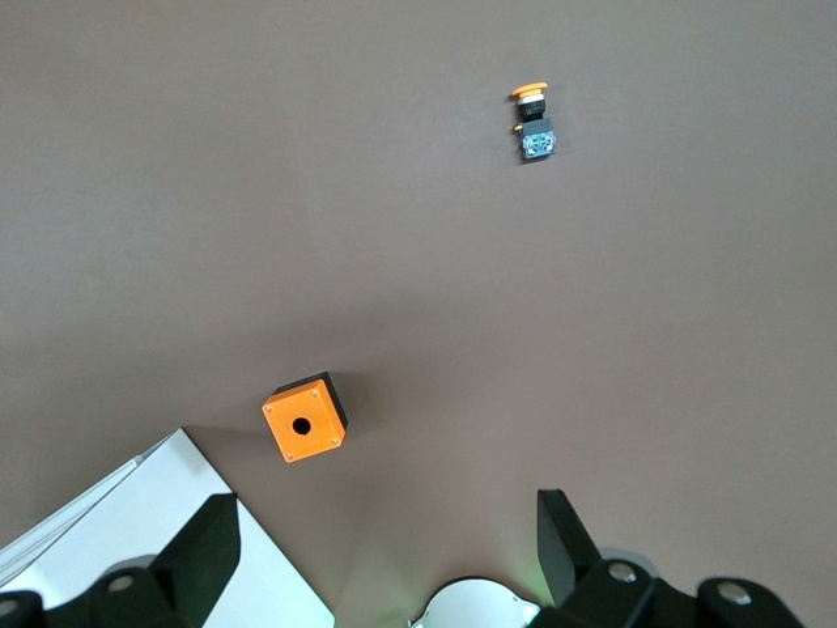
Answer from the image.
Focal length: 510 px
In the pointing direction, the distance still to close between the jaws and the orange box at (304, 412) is 42 cm.
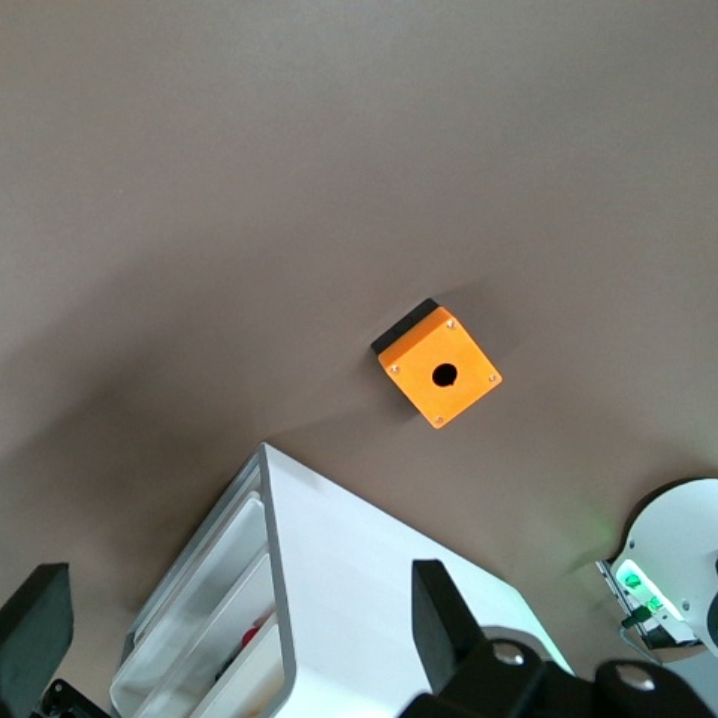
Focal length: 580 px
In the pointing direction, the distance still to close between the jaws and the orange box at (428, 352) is 32 cm.
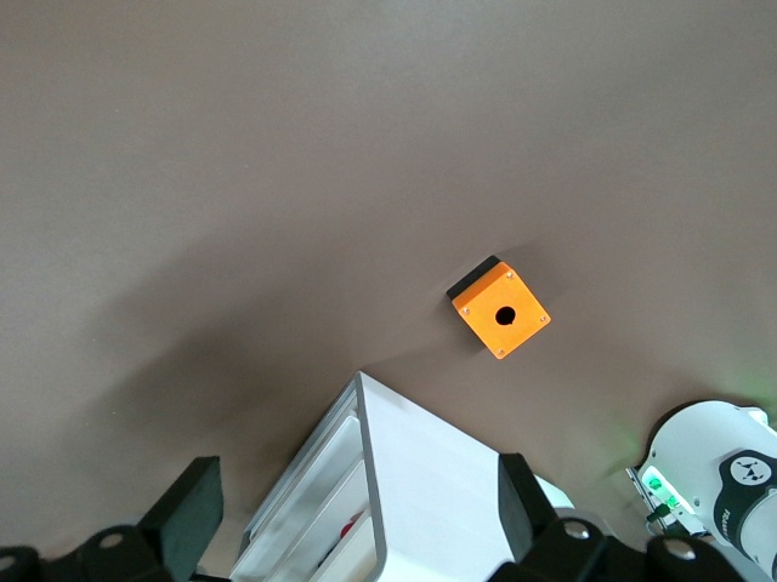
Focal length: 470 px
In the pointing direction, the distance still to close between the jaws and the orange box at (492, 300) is 33 cm.
